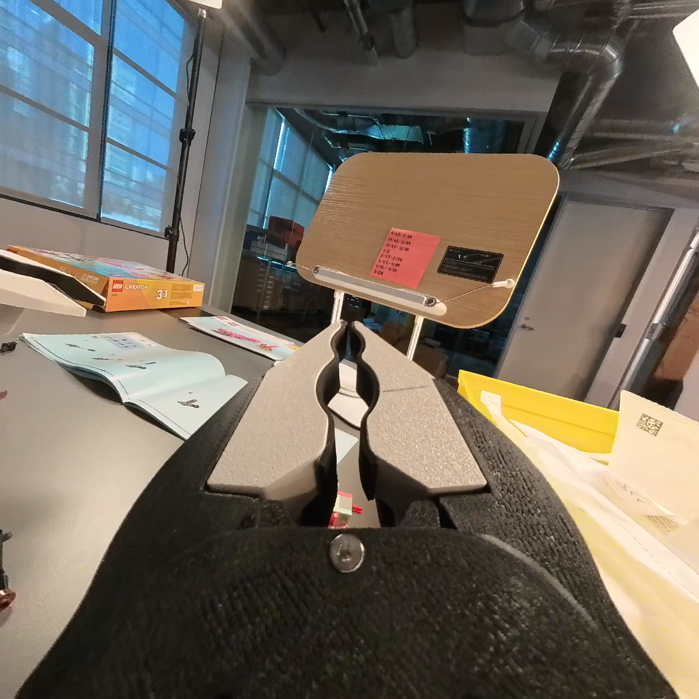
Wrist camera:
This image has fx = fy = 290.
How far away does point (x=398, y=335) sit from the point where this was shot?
About 3.29m from the camera.
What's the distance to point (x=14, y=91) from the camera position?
It's 2.05m away.
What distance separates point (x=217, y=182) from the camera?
3.26m from the camera.
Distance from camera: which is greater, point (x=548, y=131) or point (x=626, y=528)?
The more distant is point (x=548, y=131).
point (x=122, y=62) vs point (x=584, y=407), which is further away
That would be point (x=122, y=62).
